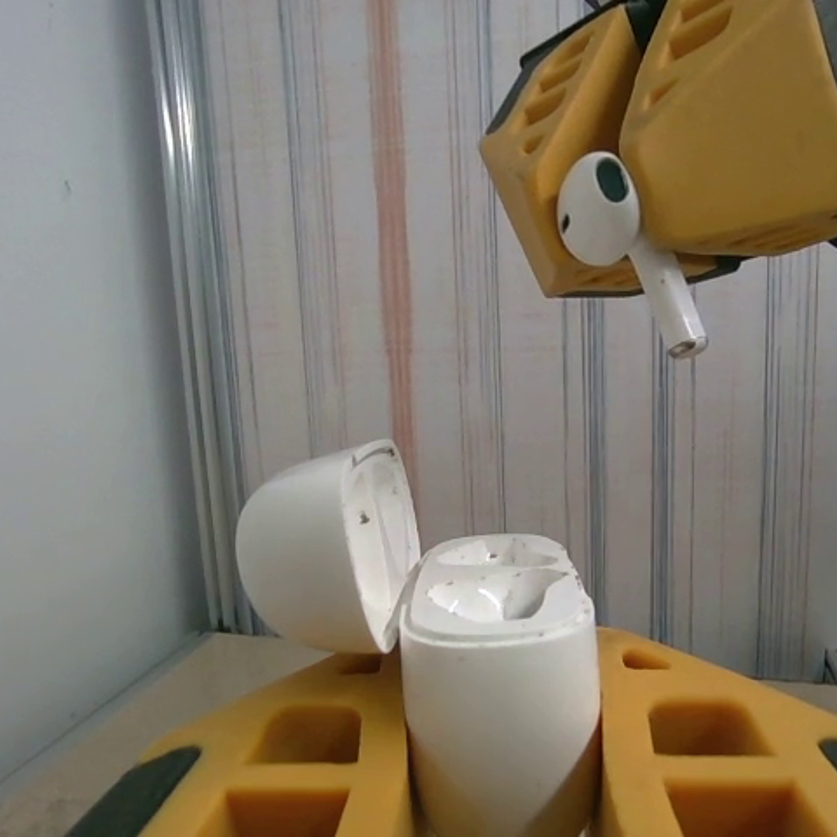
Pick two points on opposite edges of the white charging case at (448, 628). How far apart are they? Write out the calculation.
True span: about 4.8 cm
Endpoints: (313, 460), (591, 805)
Span in the image = sqrt((591 - 313)^2 + (805 - 460)^2) = 443 px
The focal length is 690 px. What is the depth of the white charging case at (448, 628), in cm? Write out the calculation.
Depth = focal length * true span / span in the image = 690 * 4.8 / 443 = 7.5 cm
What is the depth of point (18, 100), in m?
0.669
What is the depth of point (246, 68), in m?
0.785
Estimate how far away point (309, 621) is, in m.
0.074
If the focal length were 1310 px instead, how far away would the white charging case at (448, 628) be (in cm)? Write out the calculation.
Depth = focal length * true span / span in the image = 1310 * 4.8 / 443 = 14.2 cm
